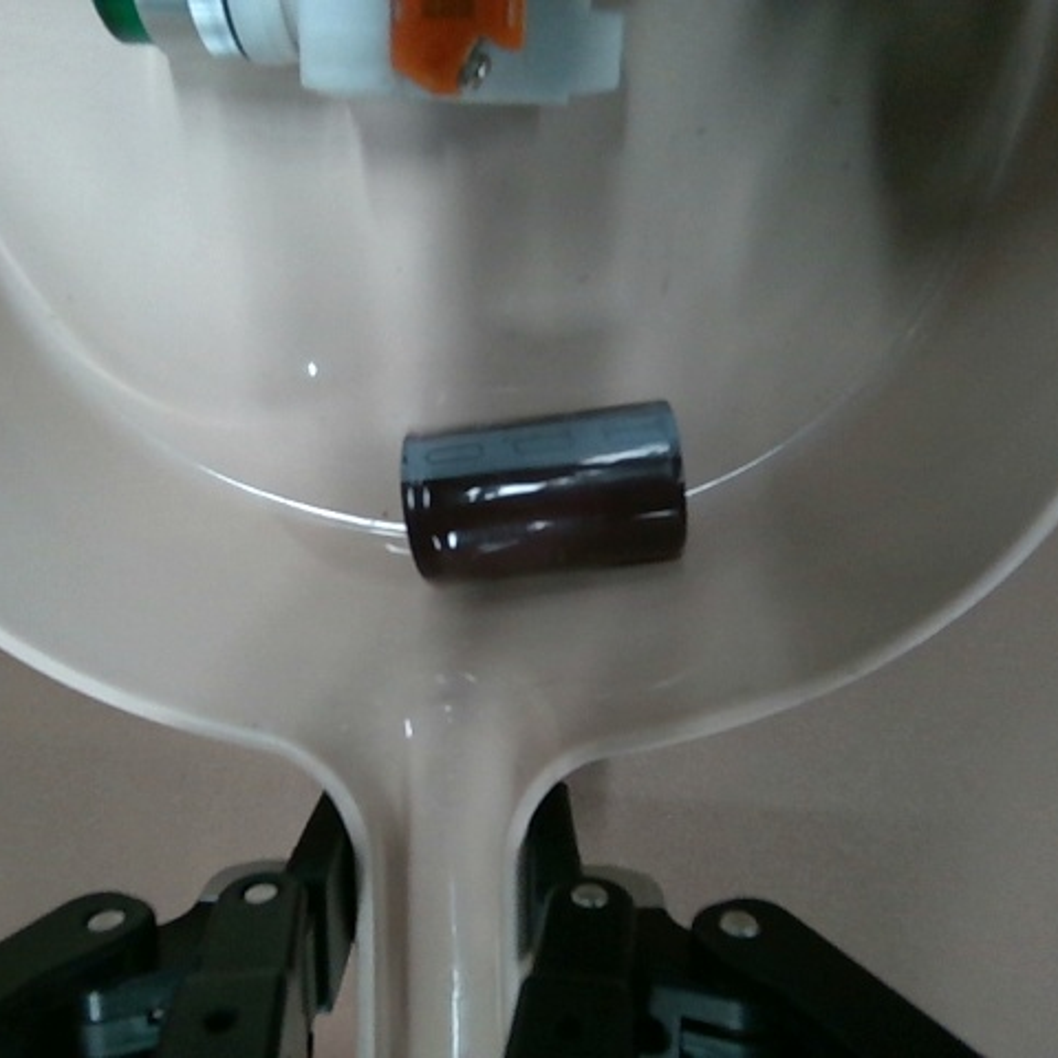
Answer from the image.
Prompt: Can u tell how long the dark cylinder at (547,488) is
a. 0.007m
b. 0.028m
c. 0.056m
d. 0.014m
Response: c. 0.056m

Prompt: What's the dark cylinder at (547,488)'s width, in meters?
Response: 0.032m

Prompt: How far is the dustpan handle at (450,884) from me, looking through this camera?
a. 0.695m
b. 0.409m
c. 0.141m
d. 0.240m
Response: c. 0.141m

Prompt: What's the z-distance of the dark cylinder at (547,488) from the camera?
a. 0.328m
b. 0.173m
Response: b. 0.173m

